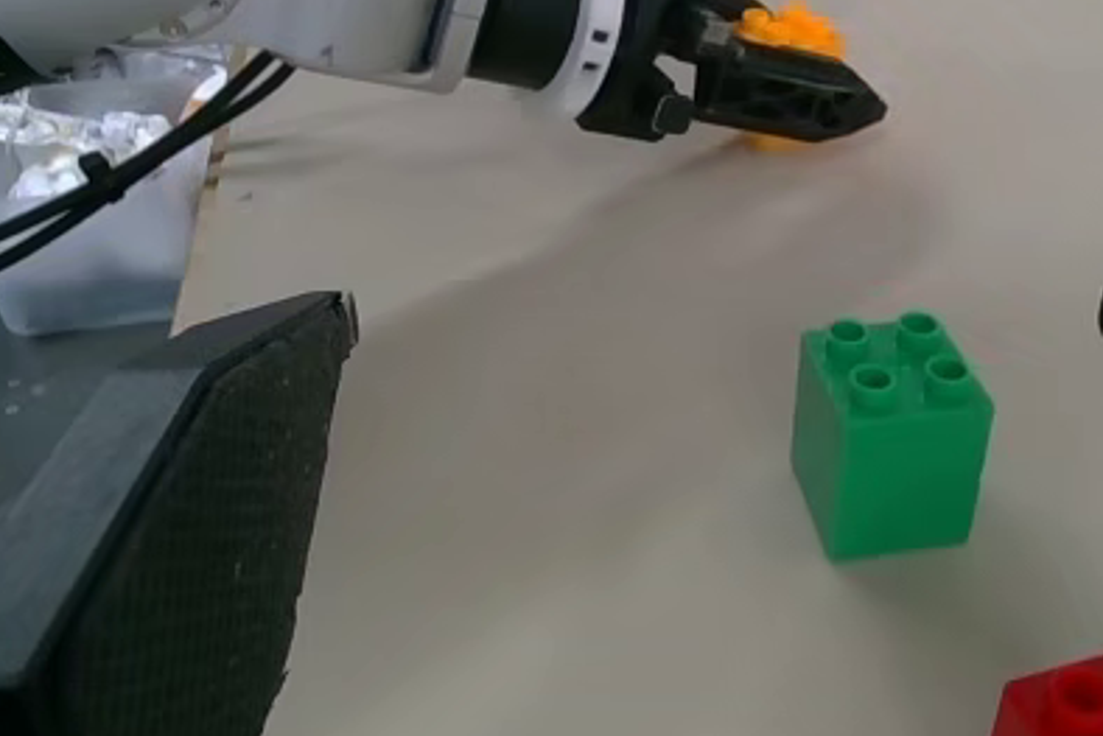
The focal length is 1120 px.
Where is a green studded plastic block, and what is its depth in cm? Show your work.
Position in the image: (888, 409)
Opposite edges: (880, 327), (906, 549)
Apparent span = √((906 - 880)² + (549 - 327)²) = 224 px
Actual span ≈ 4.7 cm
Distance from the camera = focal length · actual span / apparent span = 1120 · 4.7 / 224 = 23.5 cm
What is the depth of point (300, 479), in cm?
8.8
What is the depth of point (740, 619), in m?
0.22
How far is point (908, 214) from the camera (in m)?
0.36
